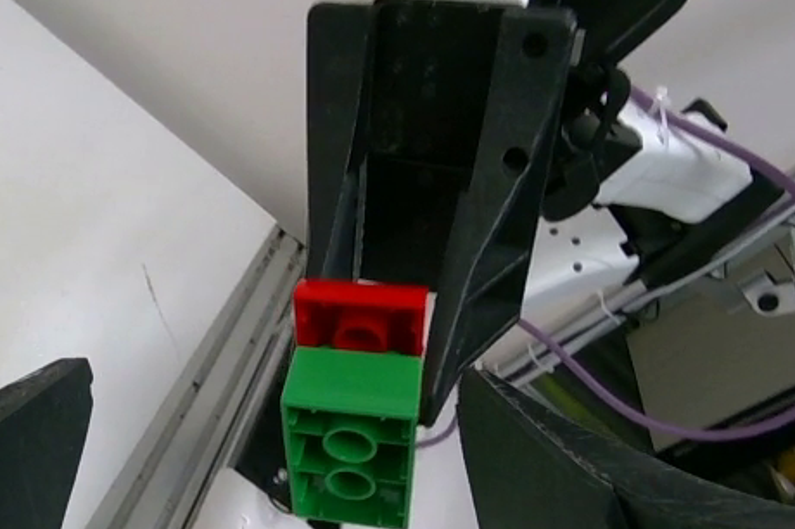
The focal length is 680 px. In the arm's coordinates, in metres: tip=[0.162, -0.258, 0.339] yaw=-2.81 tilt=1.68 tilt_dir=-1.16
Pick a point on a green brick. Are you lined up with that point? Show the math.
Green brick: at (349, 438)
Where the gripper would land if lowered straight down: below the picture
Gap right in the picture: about 0.029 m
Gap up in the picture: about 0.002 m
Picture right, in the arm's axes = (cos(yaw), sin(yaw)) = (cos(-2.81), sin(-2.81)) = (-0.946, -0.326)
Picture up, in the arm's axes = (-sin(yaw), cos(yaw)) = (0.326, -0.946)
Move = gap right * picture right + gap up * picture up = 0.029 * (-0.946, -0.326) + 0.002 * (0.326, -0.946) = (-0.027, -0.011) m
New position = tip + move = (0.162, -0.258) + (-0.027, -0.011) = (0.135, -0.269) m
Distance to move = sqrt((-0.027)^2 + (-0.011)^2) = 0.029 m
Lined up (within 0.02 m)? 0.029 >= 0.02, so no
